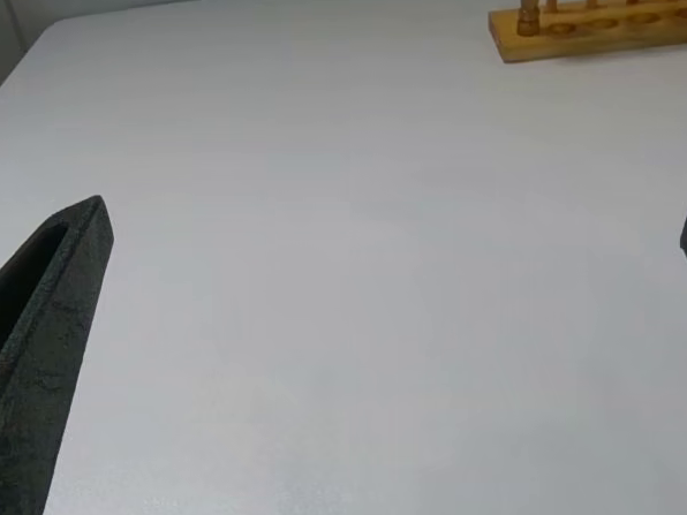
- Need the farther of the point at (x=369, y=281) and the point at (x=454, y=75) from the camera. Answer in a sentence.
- Comparing the point at (x=369, y=281) with the point at (x=454, y=75), the object at greater depth is the point at (x=454, y=75).
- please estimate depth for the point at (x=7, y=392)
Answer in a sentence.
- The z-distance from the camera to the point at (x=7, y=392) is 8.3 cm.
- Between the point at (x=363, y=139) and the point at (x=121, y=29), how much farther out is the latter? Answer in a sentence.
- With the point at (x=363, y=139) set to zero depth, the point at (x=121, y=29) sits at 18.9 cm.
